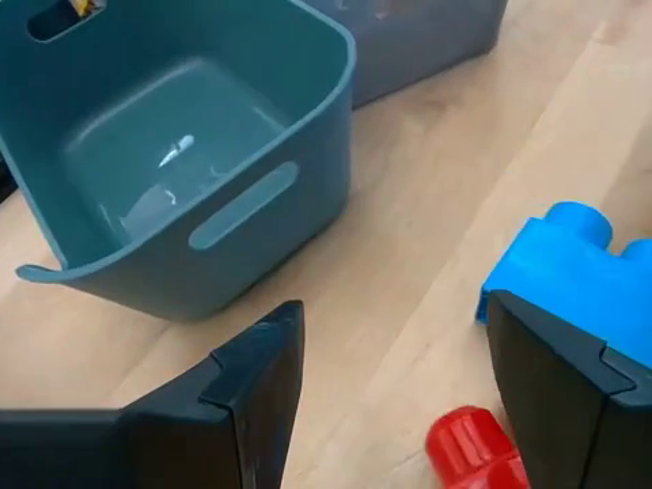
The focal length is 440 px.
- How far from the camera would you say the spot at (515,71) is? Report lengths in cm.
- 25.3 cm
- Tell me the distance from the viewpoint to the spot at (565,102). Report lengths in cm.
- 23.3 cm
- Depth to the spot at (647,250), please. Report lengths in cm.
- 16.0 cm
- How far away does the spot at (175,110) sit from the point where this was shot? Report lengths in cm.
- 29.2 cm
- Let me know the depth of the spot at (576,291). Report lengths in cm.
- 15.2 cm
- I need the actual distance from the spot at (647,250) to the spot at (565,102), not the on-screen one. Report lengths in cm.
- 10.8 cm
- How far apart, point to point, are the spot at (601,307) and the spot at (515,71)? Report lengths in cm.
- 16.3 cm
- What is the depth value of the spot at (601,307)? Report lengths in cm.
- 14.7 cm
